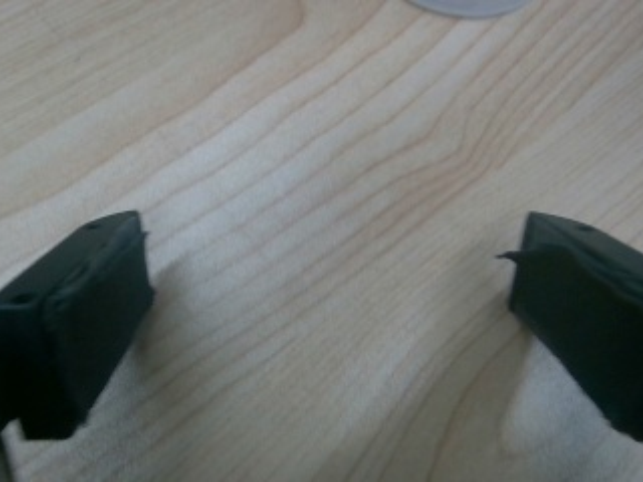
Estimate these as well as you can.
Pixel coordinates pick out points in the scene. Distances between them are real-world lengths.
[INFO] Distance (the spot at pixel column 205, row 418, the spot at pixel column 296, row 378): 2.0 cm
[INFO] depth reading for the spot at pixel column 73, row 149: 11.2 cm
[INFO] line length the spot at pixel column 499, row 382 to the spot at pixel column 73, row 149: 11.9 cm
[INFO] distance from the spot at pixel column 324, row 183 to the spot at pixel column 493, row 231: 4.3 cm
